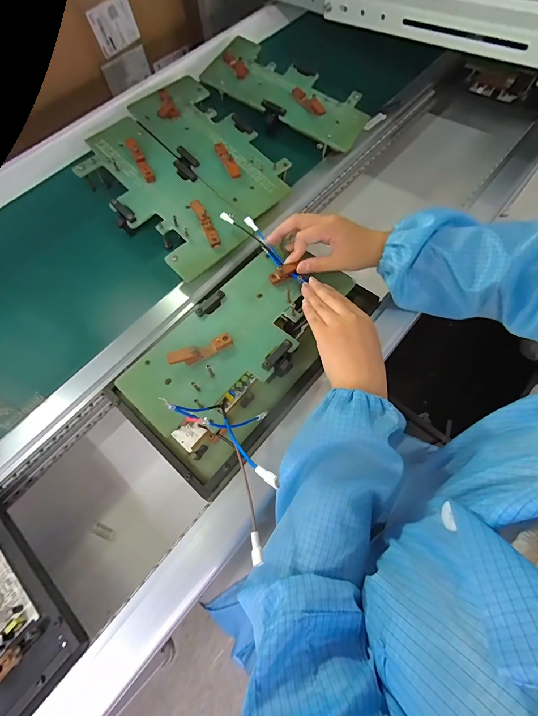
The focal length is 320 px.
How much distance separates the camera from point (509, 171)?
0.557m

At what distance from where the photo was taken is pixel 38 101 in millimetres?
656

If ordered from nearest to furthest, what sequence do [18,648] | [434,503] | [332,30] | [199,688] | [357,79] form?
[434,503] → [18,648] → [332,30] → [357,79] → [199,688]

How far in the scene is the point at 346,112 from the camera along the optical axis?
54.8 centimetres

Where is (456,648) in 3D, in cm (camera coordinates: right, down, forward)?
(9.4, 14.7, 15.9)

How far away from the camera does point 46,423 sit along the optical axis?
392 mm

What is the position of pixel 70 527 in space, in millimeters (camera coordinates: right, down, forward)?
(-275, 236, 436)

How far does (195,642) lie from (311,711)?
955 millimetres

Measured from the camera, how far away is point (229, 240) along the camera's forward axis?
457 mm

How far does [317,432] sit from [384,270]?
0.794 feet

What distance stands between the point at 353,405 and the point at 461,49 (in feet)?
2.018

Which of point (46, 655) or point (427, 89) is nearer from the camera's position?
point (46, 655)

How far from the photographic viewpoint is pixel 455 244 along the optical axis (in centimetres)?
36.2

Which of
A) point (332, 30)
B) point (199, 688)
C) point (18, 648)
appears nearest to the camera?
point (18, 648)

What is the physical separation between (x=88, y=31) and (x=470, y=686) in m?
1.071

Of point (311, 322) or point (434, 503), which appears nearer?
point (434, 503)

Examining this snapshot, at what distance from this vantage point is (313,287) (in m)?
0.394

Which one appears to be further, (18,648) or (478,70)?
(478,70)

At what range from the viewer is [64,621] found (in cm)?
30.8

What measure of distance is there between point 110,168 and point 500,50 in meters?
0.607

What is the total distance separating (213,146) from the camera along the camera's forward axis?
0.502 meters

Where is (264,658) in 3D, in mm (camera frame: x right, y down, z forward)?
(-3, 190, 199)

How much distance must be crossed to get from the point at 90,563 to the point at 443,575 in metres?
0.434
